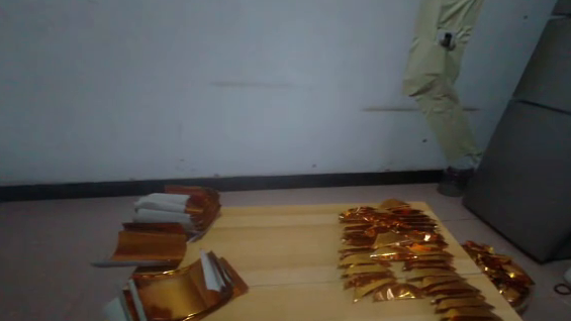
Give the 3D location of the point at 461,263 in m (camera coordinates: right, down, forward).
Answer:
(0.314, 0.240, 0.501)

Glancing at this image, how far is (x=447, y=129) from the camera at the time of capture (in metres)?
1.702

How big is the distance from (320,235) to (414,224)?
200 millimetres

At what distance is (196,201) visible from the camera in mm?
675

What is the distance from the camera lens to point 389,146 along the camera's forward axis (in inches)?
67.15

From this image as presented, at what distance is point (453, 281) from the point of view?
1.497 ft

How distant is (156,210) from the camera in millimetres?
611

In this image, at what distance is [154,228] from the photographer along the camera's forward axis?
631mm

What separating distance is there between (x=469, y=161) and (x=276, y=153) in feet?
3.654

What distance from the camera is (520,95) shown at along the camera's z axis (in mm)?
1179

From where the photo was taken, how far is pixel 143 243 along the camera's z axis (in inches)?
24.24

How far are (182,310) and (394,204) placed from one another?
1.755 ft

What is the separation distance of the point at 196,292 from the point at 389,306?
291mm

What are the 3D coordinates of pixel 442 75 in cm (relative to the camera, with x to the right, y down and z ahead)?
(72.8, -51.6, 150.7)

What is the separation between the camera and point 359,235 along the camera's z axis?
0.588m

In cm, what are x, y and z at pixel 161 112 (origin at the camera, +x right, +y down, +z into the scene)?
(-56.2, -28.2, 166.5)
